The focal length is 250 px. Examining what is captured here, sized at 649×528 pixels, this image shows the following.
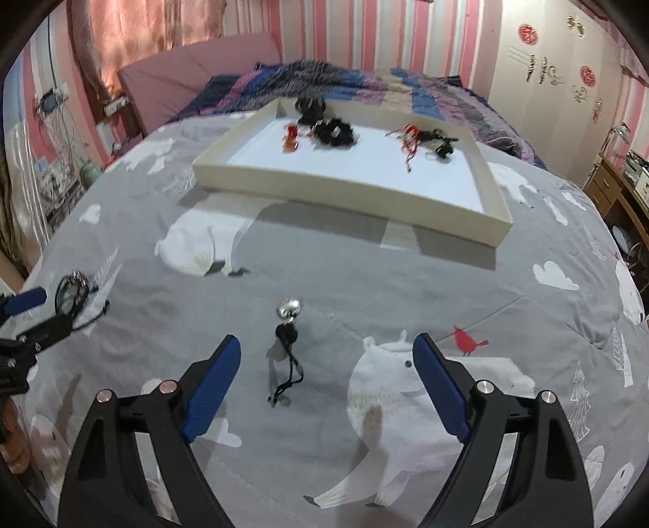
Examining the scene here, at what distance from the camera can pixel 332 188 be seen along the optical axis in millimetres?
210

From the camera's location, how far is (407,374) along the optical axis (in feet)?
0.462

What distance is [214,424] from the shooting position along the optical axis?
0.120m

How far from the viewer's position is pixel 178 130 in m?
0.391

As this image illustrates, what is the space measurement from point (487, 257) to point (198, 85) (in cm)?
199.5

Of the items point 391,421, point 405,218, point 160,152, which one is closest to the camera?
point 391,421

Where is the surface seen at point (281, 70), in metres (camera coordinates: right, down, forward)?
(-0.344, -1.538, 1.493)

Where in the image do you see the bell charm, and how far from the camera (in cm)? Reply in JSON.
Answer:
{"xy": [287, 337], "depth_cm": 14.8}

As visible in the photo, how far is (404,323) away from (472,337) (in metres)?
0.055

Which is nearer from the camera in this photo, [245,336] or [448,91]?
[245,336]

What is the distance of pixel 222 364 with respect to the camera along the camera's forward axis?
3.62 inches

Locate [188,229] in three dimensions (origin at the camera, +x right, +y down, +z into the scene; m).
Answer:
(-0.133, -0.036, 0.217)

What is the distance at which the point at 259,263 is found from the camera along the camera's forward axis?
0.192 meters

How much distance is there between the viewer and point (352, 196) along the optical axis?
0.211 metres

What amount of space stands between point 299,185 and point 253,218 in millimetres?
52

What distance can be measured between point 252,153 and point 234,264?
0.606 feet

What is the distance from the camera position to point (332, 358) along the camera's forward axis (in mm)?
149

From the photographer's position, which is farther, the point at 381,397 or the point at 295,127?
the point at 295,127
